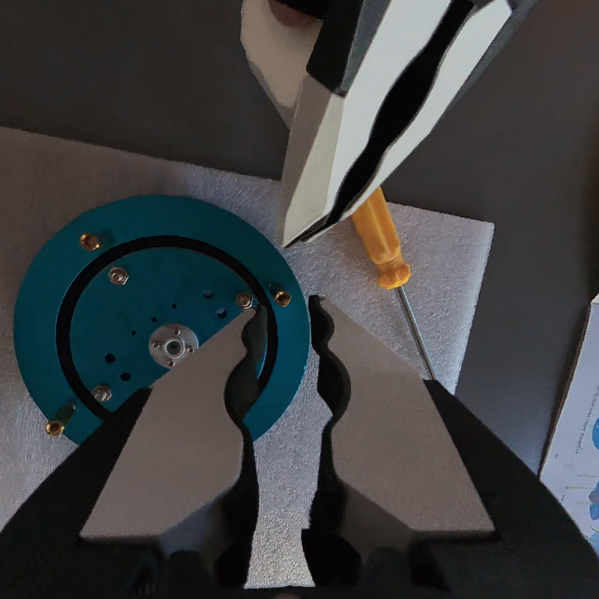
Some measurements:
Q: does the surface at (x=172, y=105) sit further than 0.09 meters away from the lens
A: Yes.
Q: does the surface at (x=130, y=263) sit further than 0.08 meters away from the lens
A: Yes.
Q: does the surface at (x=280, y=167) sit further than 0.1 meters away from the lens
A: Yes.
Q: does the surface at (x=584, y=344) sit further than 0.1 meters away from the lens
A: Yes.
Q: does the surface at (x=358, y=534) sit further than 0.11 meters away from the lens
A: No.
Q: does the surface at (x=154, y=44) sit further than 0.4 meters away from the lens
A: No.
